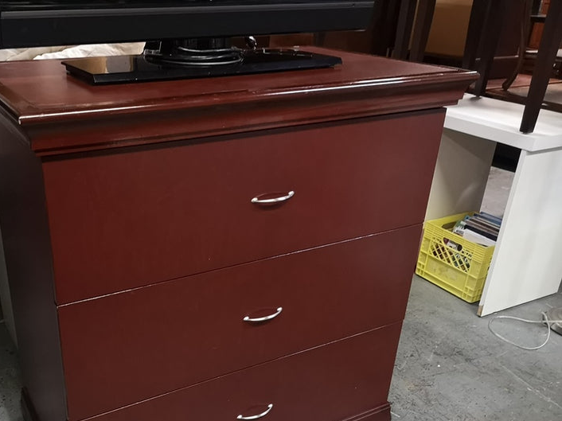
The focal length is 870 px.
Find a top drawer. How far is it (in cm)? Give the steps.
Pixel: (218, 193)
Opposite edges: (52, 235), (435, 158)
Size in pixels = √((435 - 52)² + (235 - 158)²) = 391 px
Real size ≈ 75.8 cm
Distance = focal length · real size / size in pixels = 870 · 75.8 / 391 = 168.7 cm
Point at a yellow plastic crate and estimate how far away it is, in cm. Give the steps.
Pixel: (453, 259)
Opposite edges: (426, 221), (481, 296)
Size in pixels = √((481 - 426)² + (296 - 221)²) = 93 px
Real size ≈ 31.4 cm
Distance = focal length · real size / size in pixels = 870 · 31.4 / 93 = 293.7 cm
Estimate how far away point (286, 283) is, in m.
1.852
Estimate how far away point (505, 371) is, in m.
2.523
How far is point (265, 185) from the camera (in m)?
1.706
